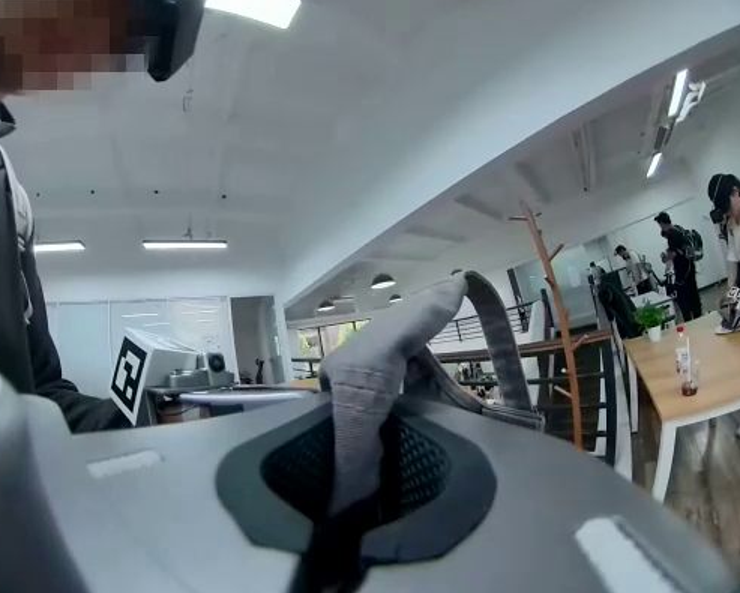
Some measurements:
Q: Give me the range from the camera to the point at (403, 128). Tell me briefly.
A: 185 cm from the camera.
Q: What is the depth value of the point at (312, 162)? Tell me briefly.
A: Around 299 cm.
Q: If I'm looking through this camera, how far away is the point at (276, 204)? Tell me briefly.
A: The depth is 372 cm.
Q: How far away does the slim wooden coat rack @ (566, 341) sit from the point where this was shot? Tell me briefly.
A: The depth is 79 cm.
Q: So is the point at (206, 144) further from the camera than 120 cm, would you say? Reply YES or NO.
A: YES
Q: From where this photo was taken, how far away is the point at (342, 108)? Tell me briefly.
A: Approximately 220 cm.
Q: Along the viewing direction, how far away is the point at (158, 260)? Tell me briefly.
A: The depth is 338 cm.
